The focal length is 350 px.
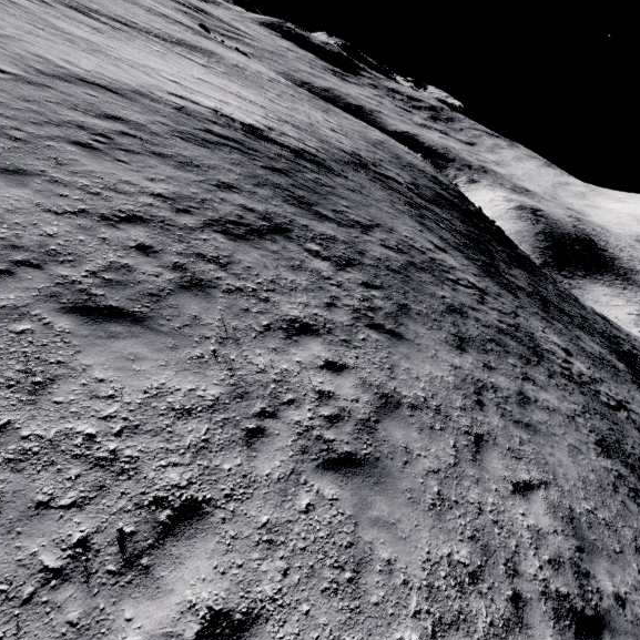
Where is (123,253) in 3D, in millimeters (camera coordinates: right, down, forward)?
(-3488, -1183, 6164)

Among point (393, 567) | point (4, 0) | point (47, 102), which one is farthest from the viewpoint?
point (4, 0)

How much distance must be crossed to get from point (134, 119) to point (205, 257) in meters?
7.37

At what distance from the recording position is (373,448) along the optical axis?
18.2ft

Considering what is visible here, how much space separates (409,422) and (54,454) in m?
5.26

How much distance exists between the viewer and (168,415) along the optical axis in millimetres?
4362

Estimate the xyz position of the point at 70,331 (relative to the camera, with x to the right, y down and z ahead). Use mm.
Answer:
(-3312, 145, 4594)

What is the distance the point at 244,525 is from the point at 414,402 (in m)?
4.21

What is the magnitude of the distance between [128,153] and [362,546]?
1023 centimetres

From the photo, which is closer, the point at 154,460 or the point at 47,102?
the point at 154,460

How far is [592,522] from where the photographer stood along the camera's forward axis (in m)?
7.19

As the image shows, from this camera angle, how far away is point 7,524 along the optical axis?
294 cm

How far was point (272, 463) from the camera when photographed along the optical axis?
14.9 ft

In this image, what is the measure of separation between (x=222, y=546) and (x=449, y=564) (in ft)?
10.1

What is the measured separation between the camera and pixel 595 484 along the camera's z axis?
8.48 metres

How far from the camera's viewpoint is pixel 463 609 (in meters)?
4.38

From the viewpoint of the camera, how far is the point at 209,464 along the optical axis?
415 cm

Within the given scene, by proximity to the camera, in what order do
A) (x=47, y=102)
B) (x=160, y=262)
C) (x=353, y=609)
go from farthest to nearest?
1. (x=47, y=102)
2. (x=160, y=262)
3. (x=353, y=609)

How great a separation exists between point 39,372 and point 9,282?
162 cm

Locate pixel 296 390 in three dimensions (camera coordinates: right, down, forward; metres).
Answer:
(-0.38, 1.14, 5.71)

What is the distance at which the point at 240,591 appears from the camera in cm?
337

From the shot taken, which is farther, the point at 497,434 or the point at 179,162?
the point at 179,162

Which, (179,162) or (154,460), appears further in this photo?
(179,162)
